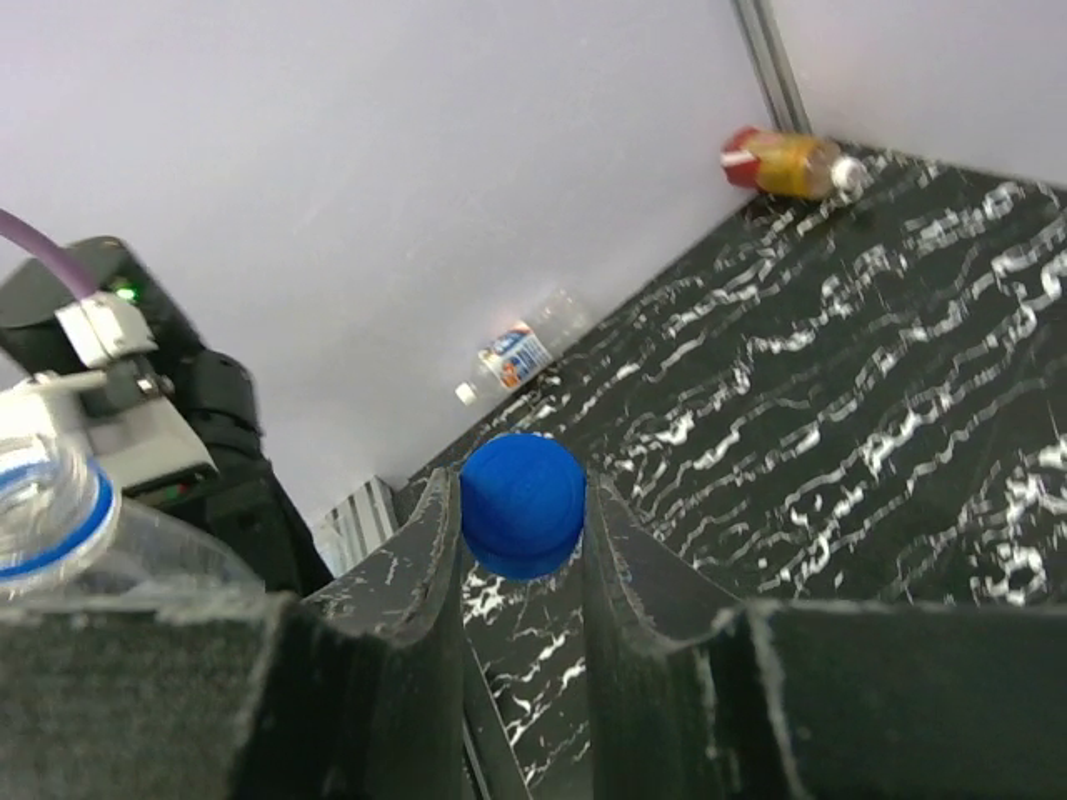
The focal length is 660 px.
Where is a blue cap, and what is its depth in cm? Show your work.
Location: (520, 482)
Edge pixels: (522, 434), (522, 579)
Span in the image = 579 − 434 = 145 px
Actual span ≈ 3.1 cm
Distance from the camera = focal length × actual span ÷ span in the image = 660 × 3.1 ÷ 145 = 14.1 cm
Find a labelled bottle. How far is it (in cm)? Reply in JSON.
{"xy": [79, 540], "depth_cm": 13.7}
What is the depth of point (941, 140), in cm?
68.4
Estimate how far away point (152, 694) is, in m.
0.032
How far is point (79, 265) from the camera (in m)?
0.203
